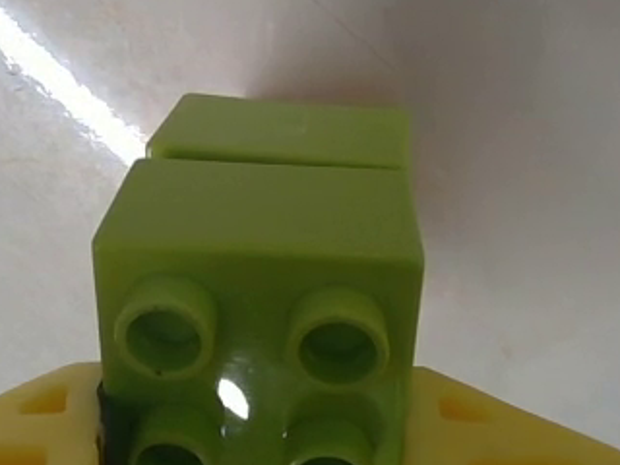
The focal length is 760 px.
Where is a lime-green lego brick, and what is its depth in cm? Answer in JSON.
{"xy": [210, 124], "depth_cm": 10.4}
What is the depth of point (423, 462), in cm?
6.9
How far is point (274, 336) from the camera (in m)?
0.075
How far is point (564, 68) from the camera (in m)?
0.134
